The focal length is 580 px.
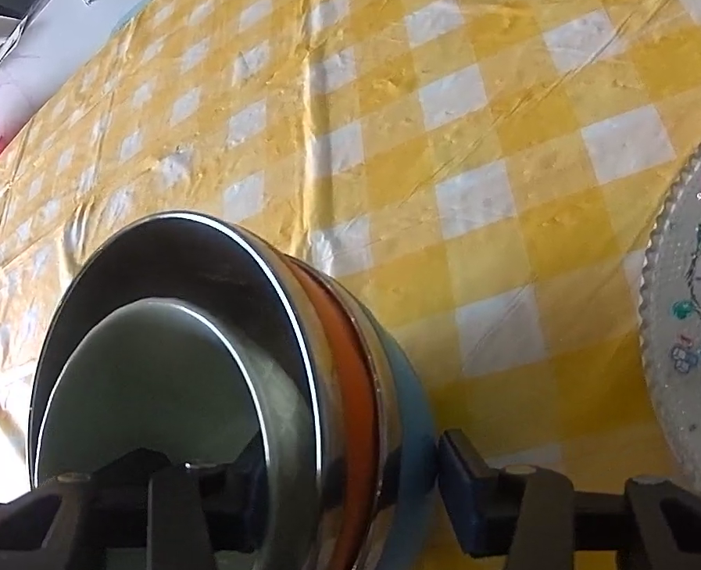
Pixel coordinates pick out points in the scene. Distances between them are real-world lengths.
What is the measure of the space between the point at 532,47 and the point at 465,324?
125mm

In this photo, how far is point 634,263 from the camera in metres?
0.18

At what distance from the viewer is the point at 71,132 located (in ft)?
1.71

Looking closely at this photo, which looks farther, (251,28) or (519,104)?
(251,28)

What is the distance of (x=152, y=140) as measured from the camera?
39.8 centimetres

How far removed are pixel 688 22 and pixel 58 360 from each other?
0.848 feet

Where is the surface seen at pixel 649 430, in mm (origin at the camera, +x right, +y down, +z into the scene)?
(89, 43, 155)

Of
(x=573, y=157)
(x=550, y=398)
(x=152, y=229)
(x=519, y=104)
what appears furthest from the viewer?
(x=519, y=104)

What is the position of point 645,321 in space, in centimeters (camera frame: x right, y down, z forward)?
(8.4, 1.0, 15.1)

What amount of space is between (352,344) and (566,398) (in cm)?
8.9

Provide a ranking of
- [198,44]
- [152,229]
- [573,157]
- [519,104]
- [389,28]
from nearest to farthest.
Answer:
[152,229] < [573,157] < [519,104] < [389,28] < [198,44]

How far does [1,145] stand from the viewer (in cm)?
179.5

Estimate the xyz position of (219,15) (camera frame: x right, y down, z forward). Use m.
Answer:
(-0.102, -0.210, 0.414)

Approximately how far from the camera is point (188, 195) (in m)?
0.34

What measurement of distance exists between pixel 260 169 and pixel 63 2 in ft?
5.33

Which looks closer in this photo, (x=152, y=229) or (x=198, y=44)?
(x=152, y=229)

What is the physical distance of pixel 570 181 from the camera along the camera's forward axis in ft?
0.65

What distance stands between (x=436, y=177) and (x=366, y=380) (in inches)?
5.39

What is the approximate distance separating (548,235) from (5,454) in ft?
1.37

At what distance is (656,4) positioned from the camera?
0.656 ft

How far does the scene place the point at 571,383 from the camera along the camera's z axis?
0.573ft

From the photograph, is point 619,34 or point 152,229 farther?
point 619,34

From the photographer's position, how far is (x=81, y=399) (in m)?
0.15
